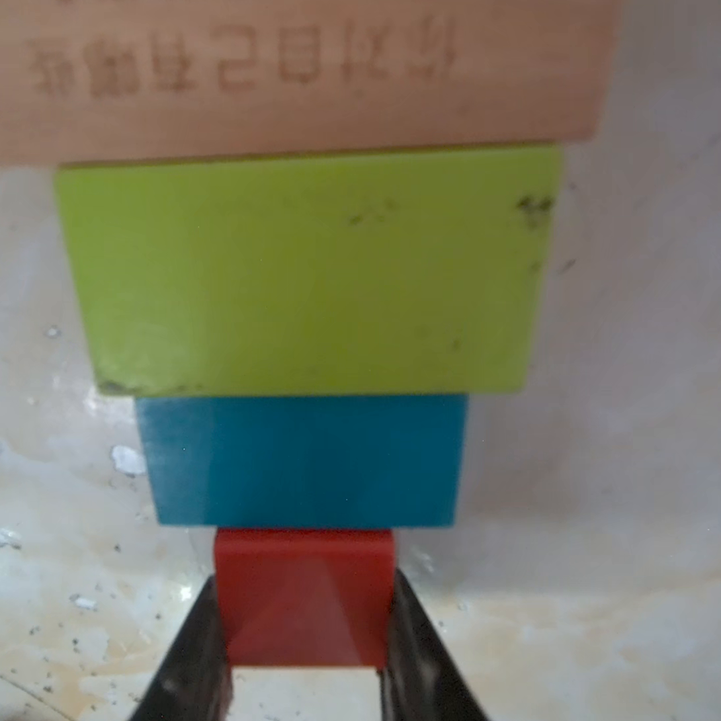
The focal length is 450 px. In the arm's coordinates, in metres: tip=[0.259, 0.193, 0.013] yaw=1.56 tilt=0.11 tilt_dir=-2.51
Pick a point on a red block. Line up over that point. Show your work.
Red block: pixel (304, 583)
Going straight down, the gripper lands at: (304, 600)
Gap right in the image: about 0.001 m
Gap up in the image: about 0.019 m
Image right, in the arm's axes = (cos(yaw), sin(yaw)) = (cos(1.56), sin(1.56)) = (0.011, 1.000)
Image up, in the arm's axes = (-sin(yaw), cos(yaw)) = (-1.000, 0.011)
Move = gap right * image right + gap up * image up = 0.001 * (0.011, 1.000) + 0.019 * (-1.000, 0.011) = (-0.019, 0.001) m
Goal = tip + move = (0.259, 0.193) + (-0.019, 0.001) = (0.240, 0.194) m
Distance to move = sqrt((-0.019)^2 + 0.001^2) = 0.019 m
Lined up before the move (within 0.02 m)? 0.019 < 0.02, so yes
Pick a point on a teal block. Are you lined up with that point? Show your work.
Teal block: pixel (251, 462)
Going straight down, the gripper lands at: (304, 600)
Gap right in the image: about -0.007 m
Gap up in the image: about 0.041 m
Image right, in the arm's axes = (cos(yaw), sin(yaw)) = (cos(1.56), sin(1.56)) = (0.011, 1.000)
Image up, in the arm's axes = (-sin(yaw), cos(yaw)) = (-1.000, 0.011)
Move = gap right * image right + gap up * image up = -0.007 * (0.011, 1.000) + 0.041 * (-1.000, 0.011) = (-0.041, -0.007) m
Goal = tip + move = (0.259, 0.193) + (-0.041, -0.007) = (0.218, 0.186) m
Distance to move = sqrt((-0.041)^2 + (-0.007)^2) = 0.042 m
Lined up (within 0.02 m)? 0.042 >= 0.02, so no
